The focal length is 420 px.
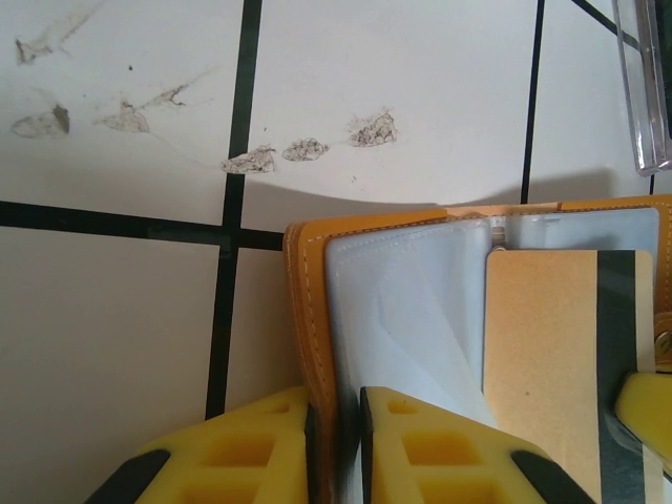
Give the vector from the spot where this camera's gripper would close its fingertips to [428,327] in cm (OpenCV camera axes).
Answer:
(2.3, -1.6, 1.2)

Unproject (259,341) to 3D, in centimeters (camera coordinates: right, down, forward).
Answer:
(-1.6, 1.9, 9.0)

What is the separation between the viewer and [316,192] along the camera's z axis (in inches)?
3.77

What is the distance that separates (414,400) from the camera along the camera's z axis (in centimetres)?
8.2

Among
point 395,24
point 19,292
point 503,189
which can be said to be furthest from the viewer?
point 503,189

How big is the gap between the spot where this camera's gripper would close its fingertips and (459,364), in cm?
3.8

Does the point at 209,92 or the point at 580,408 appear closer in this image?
the point at 209,92

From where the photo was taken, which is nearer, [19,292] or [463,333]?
[19,292]

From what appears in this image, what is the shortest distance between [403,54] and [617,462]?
136 millimetres

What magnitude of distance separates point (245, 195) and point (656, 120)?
0.21m

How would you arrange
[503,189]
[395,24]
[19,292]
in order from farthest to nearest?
[503,189]
[395,24]
[19,292]

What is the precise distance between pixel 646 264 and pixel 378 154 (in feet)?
0.31

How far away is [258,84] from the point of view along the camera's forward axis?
87 millimetres

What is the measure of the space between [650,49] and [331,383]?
0.676 ft

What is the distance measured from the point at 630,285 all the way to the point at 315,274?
10.4cm

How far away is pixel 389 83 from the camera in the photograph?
0.11m

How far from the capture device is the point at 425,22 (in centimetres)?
11.1

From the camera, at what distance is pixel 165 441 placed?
68 millimetres

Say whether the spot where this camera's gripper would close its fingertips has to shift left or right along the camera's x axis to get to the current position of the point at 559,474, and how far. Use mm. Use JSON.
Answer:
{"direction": "right", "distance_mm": 30}

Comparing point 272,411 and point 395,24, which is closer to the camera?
point 272,411

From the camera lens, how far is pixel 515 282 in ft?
0.39

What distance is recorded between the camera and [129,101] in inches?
2.91

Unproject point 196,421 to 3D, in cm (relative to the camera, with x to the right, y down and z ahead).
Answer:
(-2.8, 3.4, 8.3)

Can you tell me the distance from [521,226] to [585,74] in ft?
0.27

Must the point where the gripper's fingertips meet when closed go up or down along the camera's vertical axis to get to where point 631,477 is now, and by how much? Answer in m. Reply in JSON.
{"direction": "down", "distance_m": 0.035}

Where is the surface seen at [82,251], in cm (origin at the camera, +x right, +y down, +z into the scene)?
(-4.3, -0.1, 7.1)

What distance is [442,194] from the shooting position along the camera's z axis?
0.12 meters
